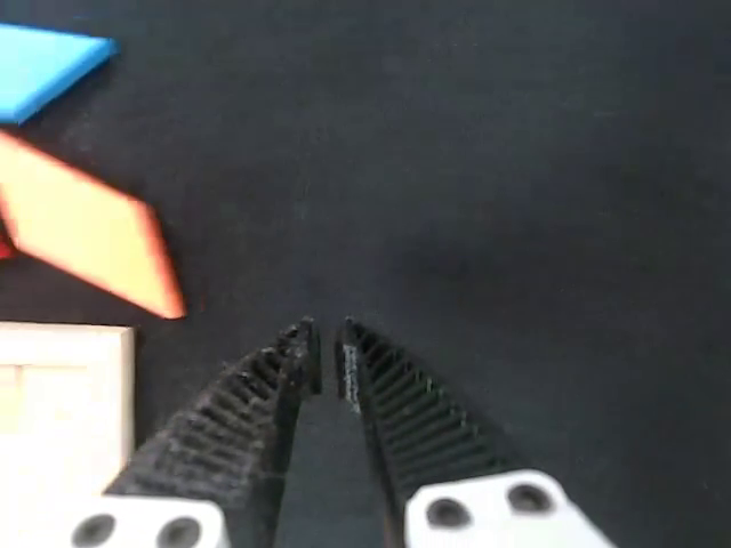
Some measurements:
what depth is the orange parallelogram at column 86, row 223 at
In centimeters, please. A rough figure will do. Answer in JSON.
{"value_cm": 15}

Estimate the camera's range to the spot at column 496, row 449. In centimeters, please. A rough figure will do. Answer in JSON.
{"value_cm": 9}

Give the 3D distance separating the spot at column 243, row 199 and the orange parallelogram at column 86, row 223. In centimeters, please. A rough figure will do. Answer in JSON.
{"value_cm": 5}

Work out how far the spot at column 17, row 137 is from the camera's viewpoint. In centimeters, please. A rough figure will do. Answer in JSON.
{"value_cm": 15}

